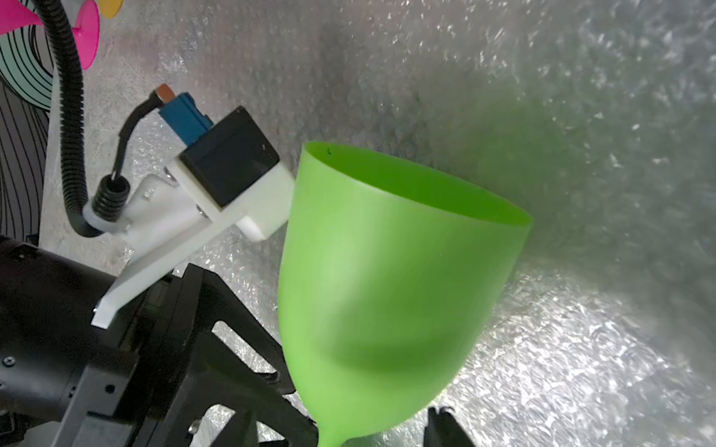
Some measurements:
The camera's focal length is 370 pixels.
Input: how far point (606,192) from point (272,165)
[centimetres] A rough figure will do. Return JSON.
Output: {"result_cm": 13}
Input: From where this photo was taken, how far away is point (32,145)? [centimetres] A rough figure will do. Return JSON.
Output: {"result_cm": 52}
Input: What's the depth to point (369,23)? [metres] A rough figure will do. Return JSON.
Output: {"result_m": 0.20}
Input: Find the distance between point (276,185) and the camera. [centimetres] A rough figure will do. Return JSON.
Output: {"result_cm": 15}
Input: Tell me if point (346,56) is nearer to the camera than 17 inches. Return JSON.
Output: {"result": true}
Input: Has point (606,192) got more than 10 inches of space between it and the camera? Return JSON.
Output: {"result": false}
